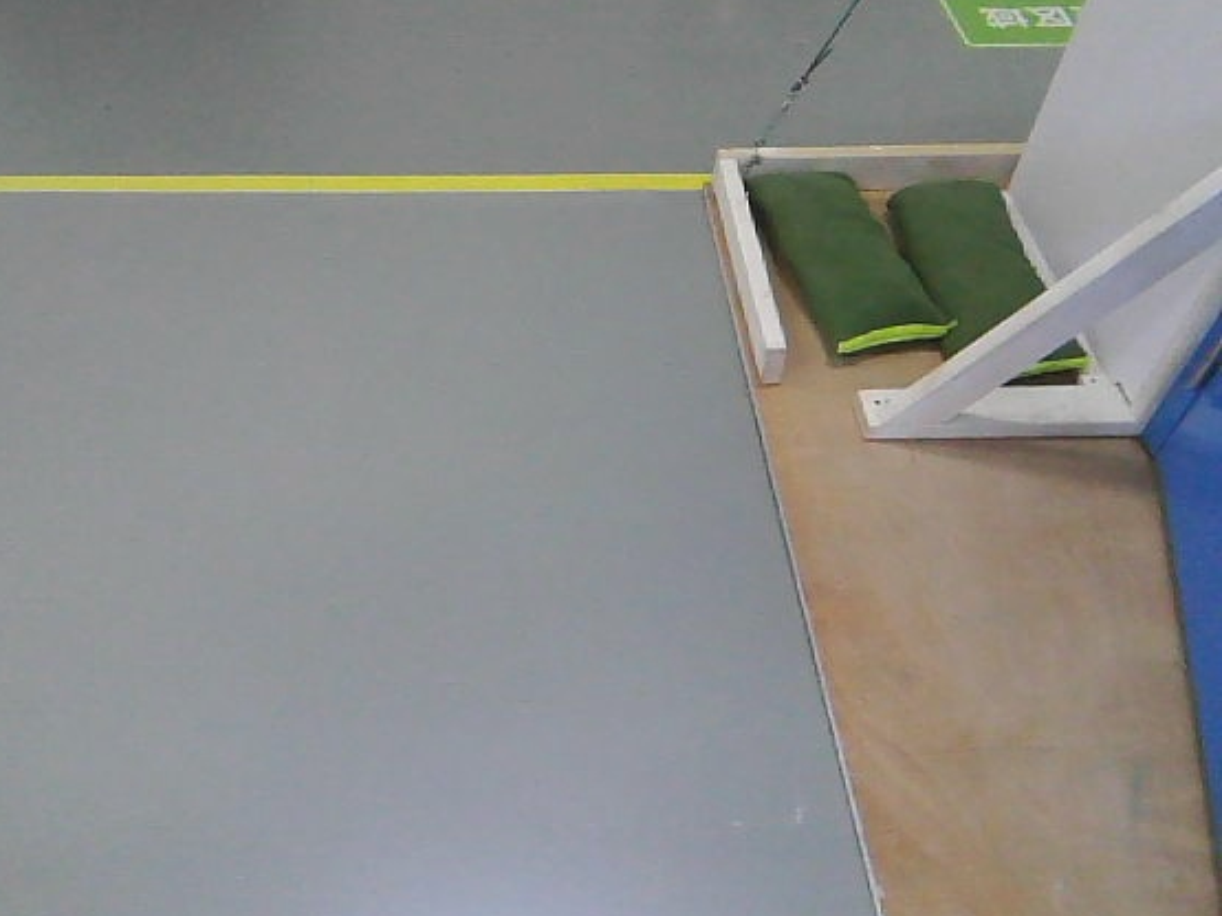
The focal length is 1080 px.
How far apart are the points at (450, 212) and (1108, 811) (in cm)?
146.3
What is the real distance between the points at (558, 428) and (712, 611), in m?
0.404
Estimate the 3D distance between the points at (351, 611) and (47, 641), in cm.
42.1
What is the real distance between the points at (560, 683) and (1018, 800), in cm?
57.3
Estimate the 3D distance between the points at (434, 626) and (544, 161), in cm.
109.8
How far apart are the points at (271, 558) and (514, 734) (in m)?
0.448
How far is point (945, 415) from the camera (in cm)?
164.8
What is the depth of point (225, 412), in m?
1.734
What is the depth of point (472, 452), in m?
1.693
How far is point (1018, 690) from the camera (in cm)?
139.8
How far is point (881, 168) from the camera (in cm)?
205.8
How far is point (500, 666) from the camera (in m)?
1.444
